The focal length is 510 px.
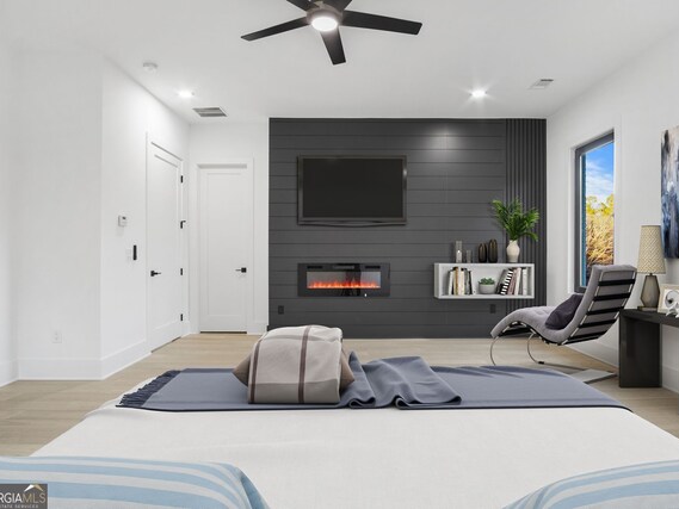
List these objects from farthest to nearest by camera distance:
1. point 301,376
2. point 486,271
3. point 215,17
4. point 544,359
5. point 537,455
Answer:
point 486,271 > point 544,359 > point 215,17 > point 301,376 > point 537,455

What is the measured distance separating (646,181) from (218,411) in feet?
13.4

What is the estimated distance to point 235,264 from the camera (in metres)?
6.67

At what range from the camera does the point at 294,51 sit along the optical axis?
429 centimetres

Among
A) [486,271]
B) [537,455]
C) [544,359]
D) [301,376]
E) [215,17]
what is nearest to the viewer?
[537,455]

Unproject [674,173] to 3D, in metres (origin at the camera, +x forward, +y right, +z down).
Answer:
(3.71, 2.51, -0.61)

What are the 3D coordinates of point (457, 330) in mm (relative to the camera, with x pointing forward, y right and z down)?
(6274, 1477, 955)

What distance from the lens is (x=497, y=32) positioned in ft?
12.6

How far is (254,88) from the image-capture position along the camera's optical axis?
5.24 meters

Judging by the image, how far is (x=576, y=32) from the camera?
3.82m

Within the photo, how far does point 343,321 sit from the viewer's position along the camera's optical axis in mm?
6314

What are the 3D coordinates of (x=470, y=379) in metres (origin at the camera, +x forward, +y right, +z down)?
(1.80, 0.47, 0.45)

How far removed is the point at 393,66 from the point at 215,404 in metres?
3.84

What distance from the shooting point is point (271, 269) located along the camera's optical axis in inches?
251

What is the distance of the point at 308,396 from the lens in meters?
1.56

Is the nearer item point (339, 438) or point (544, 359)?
point (339, 438)

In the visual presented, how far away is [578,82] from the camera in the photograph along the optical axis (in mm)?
4960

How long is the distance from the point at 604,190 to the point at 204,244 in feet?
15.7

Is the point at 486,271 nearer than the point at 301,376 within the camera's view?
No

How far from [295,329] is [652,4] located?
3385 millimetres

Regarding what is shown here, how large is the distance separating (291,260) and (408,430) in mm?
5109

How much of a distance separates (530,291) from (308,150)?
10.7ft
